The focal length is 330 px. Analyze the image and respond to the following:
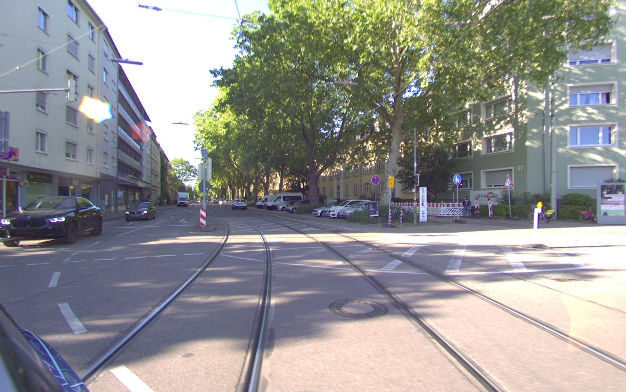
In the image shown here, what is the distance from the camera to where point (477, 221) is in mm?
21406

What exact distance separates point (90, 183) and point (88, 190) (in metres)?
0.92

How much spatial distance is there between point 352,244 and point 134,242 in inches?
335

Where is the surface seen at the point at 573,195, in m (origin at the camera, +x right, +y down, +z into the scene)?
(17.77, 0.07, 21.80)

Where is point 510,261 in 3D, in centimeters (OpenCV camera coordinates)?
(486, 155, 783)

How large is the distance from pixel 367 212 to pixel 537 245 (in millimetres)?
12073

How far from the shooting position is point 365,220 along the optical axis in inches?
846

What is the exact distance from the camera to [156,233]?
16276 millimetres

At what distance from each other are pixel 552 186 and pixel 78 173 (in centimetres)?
3737

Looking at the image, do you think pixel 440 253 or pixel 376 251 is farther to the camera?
pixel 376 251

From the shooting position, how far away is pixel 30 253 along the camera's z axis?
34.4ft

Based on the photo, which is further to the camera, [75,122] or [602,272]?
[75,122]

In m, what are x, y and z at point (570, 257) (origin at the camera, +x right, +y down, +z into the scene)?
(6.73, 1.56, 8.35)

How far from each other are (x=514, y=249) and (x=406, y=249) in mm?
3302

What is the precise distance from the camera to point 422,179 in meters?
29.3

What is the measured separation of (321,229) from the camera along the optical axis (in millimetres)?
17510

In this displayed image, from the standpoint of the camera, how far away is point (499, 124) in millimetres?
26491

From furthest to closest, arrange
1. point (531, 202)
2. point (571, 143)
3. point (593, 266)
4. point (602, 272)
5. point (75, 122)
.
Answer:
point (75, 122) > point (571, 143) > point (531, 202) > point (593, 266) > point (602, 272)

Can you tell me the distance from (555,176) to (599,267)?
17.0 meters

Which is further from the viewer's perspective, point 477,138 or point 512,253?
point 477,138

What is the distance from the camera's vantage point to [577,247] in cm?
1047

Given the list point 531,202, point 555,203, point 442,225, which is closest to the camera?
point 442,225

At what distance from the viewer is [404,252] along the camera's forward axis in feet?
31.2
